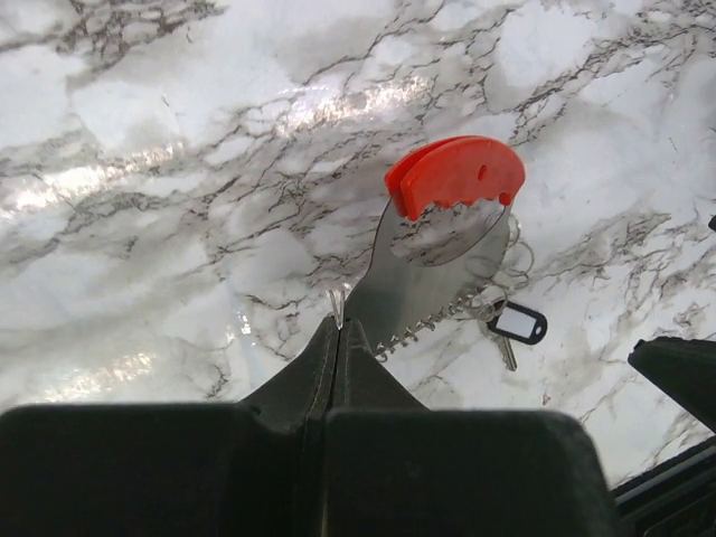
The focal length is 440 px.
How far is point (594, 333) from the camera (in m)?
0.304
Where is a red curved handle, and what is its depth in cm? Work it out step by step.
Position in the image: (455, 176)
Endpoints: (448, 137), (459, 203)
Apparent span = √((459 - 448)² + (203 - 137)²) = 67 px
Physical span ≈ 2.7 cm
Depth = focal length · physical span / apparent span = 440 · 2.7 / 67 = 17.7 cm
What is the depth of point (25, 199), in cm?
18.7
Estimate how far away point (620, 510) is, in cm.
35.9
